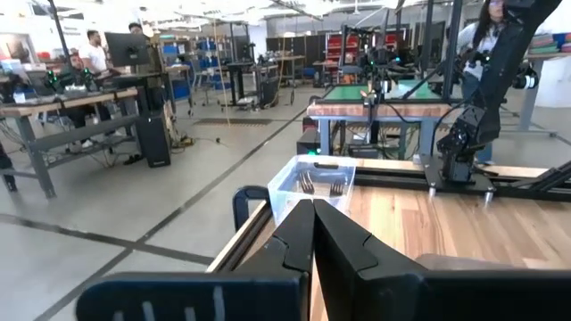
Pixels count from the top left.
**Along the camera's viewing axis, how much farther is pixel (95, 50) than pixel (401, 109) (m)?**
1.91

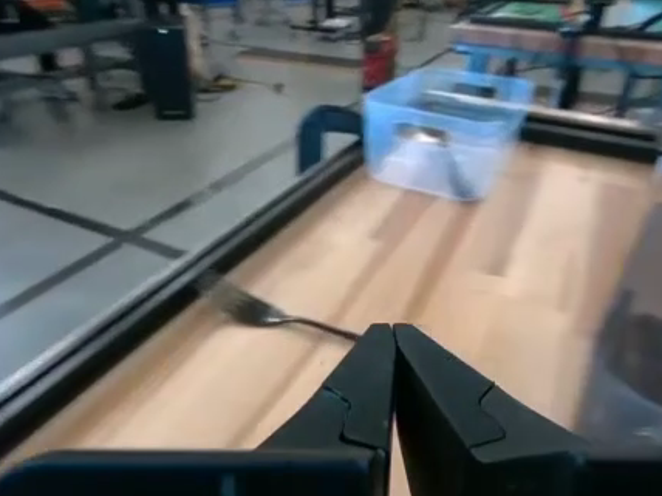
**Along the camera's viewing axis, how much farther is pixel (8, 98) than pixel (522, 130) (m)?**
3.03

